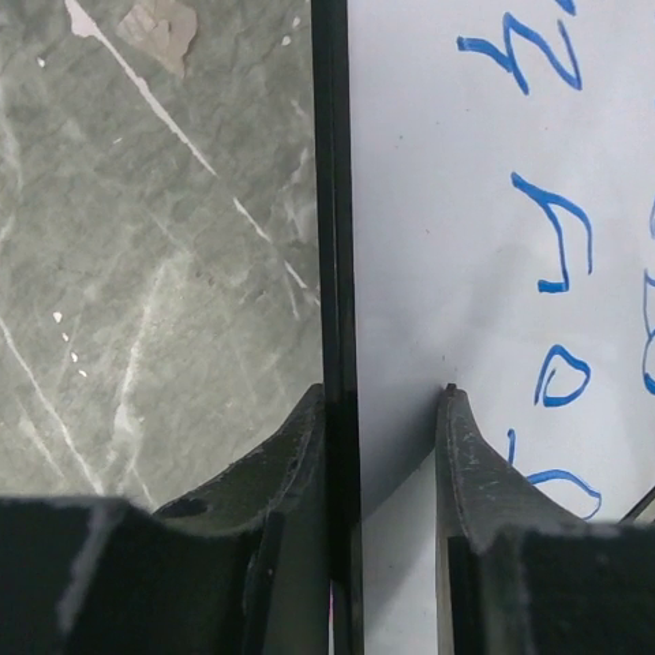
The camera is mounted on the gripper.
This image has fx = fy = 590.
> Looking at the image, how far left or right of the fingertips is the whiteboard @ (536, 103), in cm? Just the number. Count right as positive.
+4.0
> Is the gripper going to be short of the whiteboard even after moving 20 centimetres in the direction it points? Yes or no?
No
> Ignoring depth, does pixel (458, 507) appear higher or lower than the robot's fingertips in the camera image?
Lower
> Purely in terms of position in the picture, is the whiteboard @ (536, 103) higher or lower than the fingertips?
Higher
